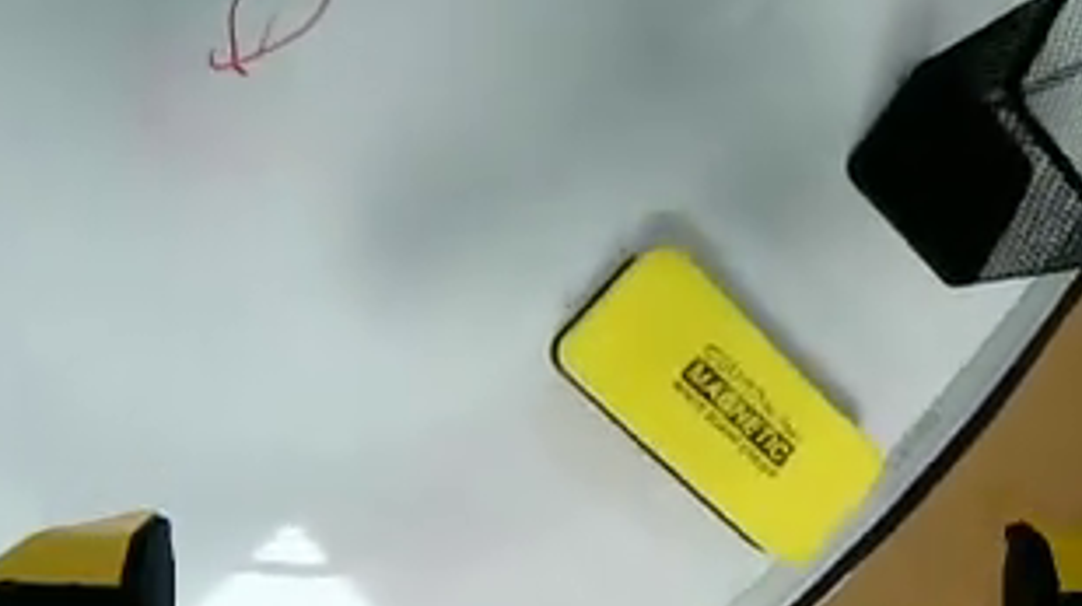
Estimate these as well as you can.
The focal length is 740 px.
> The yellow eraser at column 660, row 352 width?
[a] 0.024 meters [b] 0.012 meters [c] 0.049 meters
[c] 0.049 meters
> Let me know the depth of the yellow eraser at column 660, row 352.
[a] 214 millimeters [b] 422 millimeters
[a] 214 millimeters
